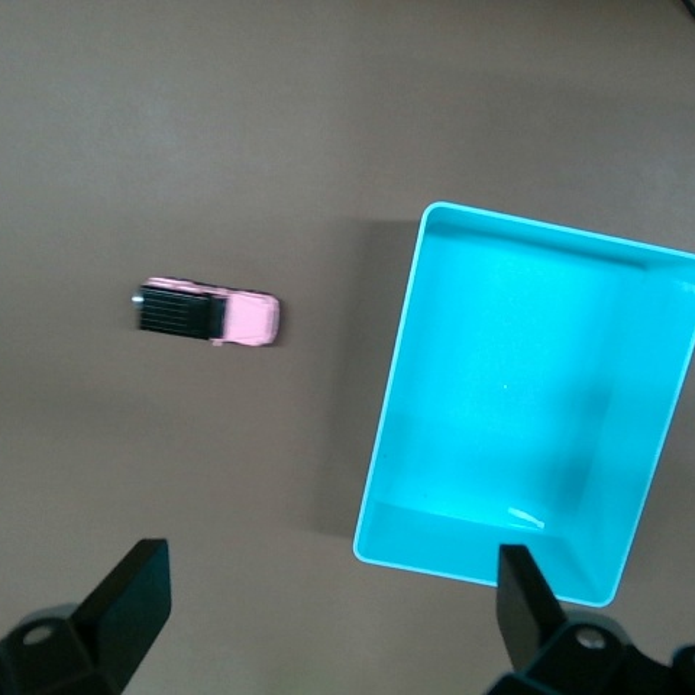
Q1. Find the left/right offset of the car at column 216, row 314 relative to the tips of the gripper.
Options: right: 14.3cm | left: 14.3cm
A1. left: 14.3cm

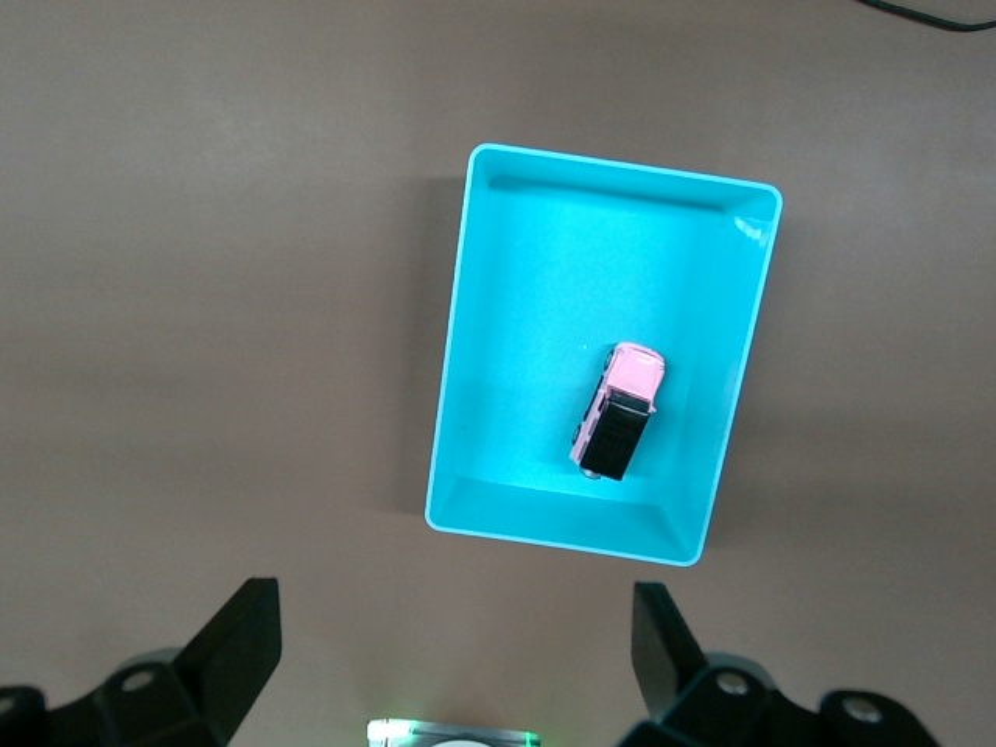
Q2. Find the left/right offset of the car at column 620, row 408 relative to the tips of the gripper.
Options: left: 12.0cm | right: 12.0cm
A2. right: 12.0cm

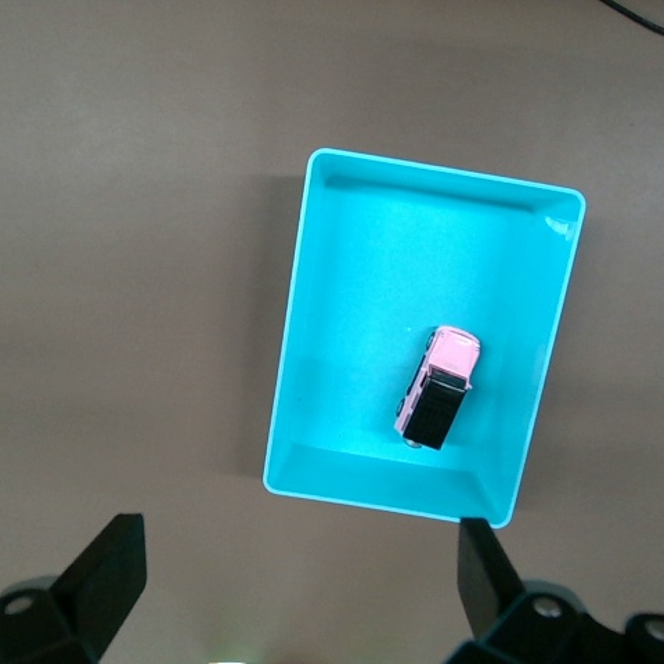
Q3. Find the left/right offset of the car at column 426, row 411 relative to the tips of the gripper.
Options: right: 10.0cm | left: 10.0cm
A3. right: 10.0cm

